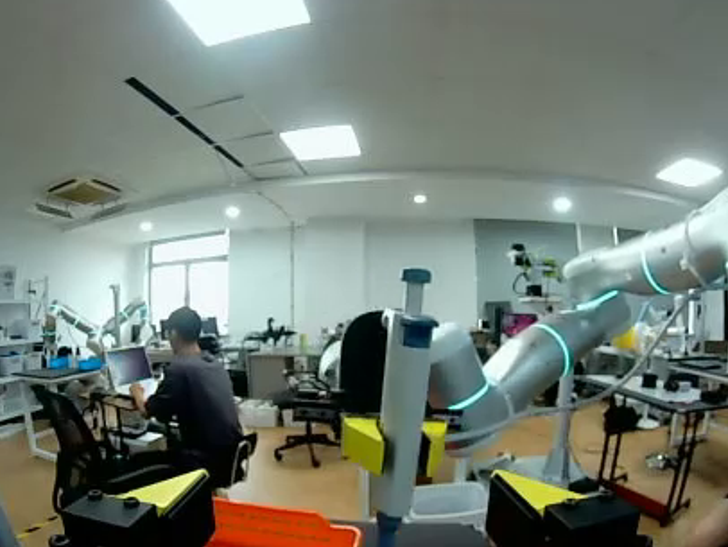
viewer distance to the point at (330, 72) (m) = 2.2
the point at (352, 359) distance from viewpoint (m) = 0.3
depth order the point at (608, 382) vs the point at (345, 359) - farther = point at (608, 382)
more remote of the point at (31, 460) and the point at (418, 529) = point at (31, 460)
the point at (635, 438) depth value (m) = 2.7
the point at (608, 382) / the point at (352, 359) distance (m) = 2.4
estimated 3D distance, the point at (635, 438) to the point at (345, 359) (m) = 3.9
